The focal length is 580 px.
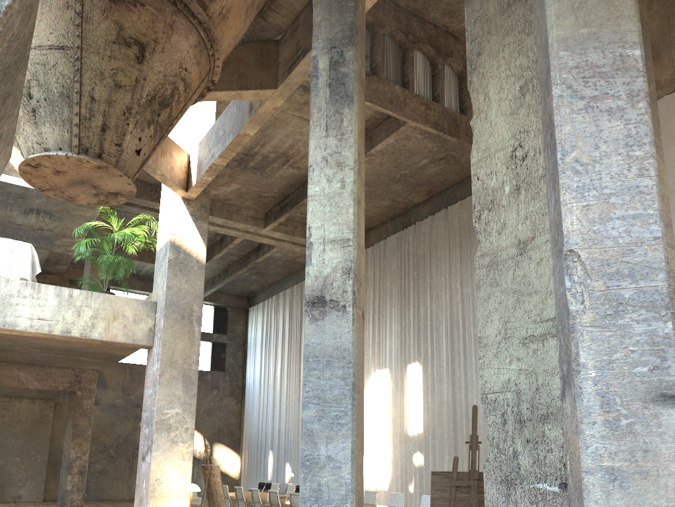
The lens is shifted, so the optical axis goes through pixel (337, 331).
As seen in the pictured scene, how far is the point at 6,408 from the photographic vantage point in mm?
21678

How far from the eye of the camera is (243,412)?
1058 inches

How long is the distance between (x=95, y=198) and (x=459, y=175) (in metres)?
12.9

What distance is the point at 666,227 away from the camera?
11.6 ft

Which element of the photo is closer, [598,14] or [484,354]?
[598,14]

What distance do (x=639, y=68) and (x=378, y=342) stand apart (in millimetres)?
16257

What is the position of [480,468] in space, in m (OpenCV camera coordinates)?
(3.49, 3.32, 14.10)

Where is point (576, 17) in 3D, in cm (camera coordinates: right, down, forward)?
(90, -118, 219)

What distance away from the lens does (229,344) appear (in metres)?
27.4

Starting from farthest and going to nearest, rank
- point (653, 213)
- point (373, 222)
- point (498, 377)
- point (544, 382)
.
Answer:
point (373, 222), point (498, 377), point (544, 382), point (653, 213)

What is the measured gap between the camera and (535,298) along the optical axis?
10.0 ft

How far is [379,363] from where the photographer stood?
18.2 m

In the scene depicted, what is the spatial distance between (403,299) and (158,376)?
33.5 feet

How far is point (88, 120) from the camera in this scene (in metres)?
4.08

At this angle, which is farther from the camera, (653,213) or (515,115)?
(515,115)

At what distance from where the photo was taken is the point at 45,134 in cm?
407

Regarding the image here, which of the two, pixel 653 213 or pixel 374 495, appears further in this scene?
pixel 374 495

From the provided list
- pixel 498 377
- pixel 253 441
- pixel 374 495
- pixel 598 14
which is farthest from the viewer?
pixel 253 441

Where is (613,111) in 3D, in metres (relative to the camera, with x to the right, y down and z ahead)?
(0.99, -0.79, 2.08)

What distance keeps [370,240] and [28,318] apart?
43.4 feet

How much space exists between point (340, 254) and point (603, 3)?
188cm

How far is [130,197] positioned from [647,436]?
412 cm

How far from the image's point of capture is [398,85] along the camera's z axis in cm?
1294
